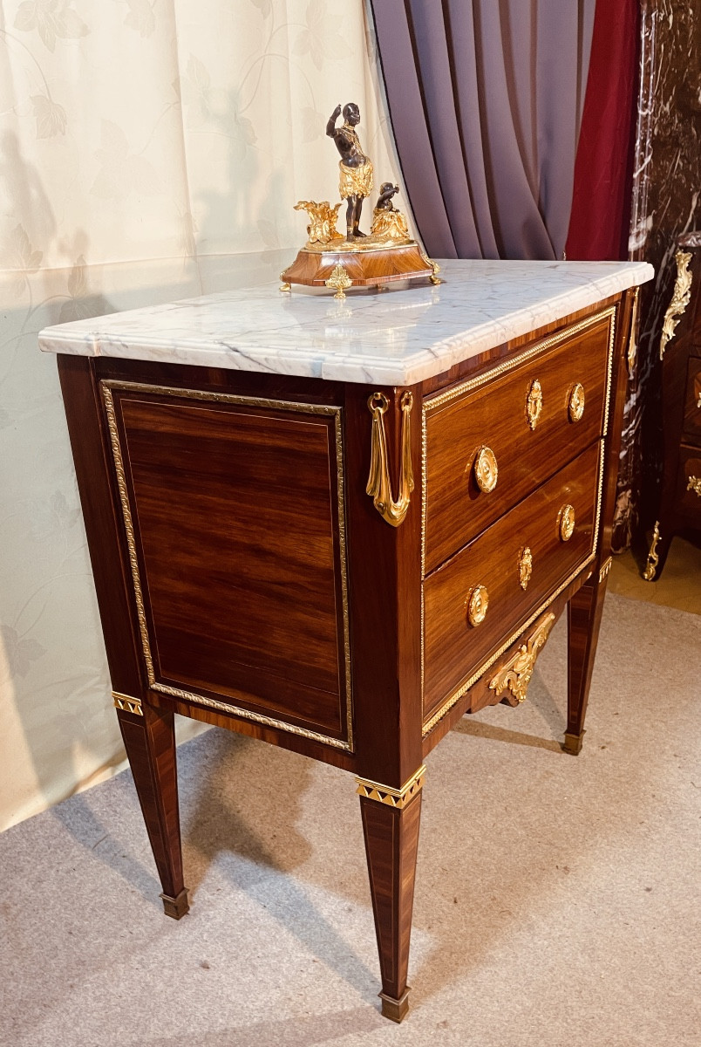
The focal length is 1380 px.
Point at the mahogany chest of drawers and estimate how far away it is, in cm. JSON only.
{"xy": [346, 545], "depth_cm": 187.9}
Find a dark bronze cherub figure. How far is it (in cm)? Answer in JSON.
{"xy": [350, 166], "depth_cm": 225.9}
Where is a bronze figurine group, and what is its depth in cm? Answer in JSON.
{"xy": [356, 244], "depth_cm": 220.0}
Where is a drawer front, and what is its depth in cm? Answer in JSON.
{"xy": [506, 578], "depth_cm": 217.1}
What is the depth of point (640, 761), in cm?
272.2
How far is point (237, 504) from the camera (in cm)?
196.0
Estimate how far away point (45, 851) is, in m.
2.551
